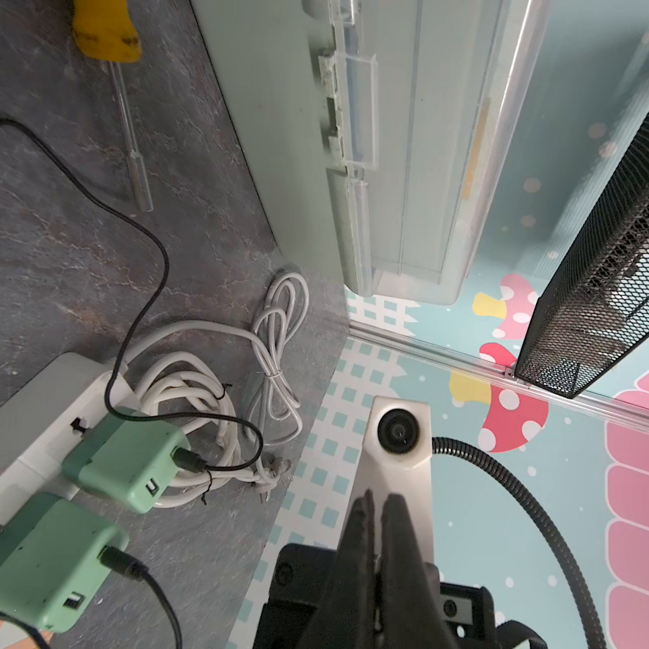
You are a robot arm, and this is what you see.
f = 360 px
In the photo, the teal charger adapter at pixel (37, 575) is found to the left of the gripper.
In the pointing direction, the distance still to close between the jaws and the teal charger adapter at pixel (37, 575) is 3.0 centimetres.
